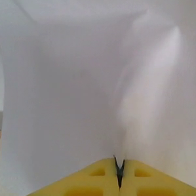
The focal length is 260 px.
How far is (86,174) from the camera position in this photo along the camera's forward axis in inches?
3.19

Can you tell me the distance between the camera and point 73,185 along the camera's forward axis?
2.95 inches

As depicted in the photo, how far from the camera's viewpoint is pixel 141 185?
0.241ft

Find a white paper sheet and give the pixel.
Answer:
[188,51]

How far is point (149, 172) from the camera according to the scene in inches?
3.22
